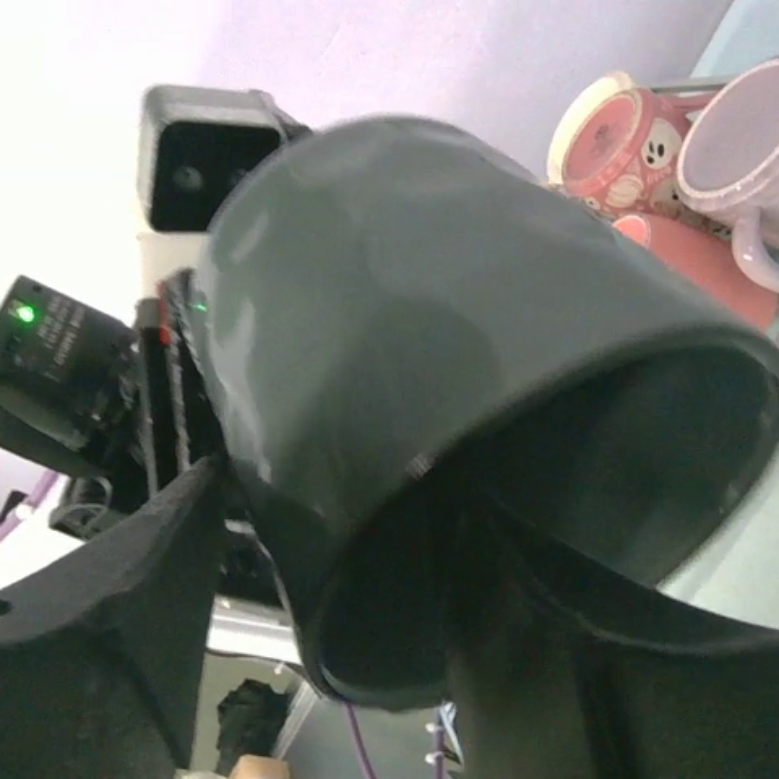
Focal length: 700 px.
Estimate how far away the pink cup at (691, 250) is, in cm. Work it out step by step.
Actual size ≈ 10.9 cm
Edge pixels: (639, 214), (777, 310)
Apparent size = sqrt((777 - 639)^2 + (310 - 214)^2) = 168 px
Depth = focal length * actual size / apparent size = 700 * 10.9 / 168 = 45.4 cm
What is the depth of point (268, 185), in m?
0.136
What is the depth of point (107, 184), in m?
0.703
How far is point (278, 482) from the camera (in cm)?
11.2
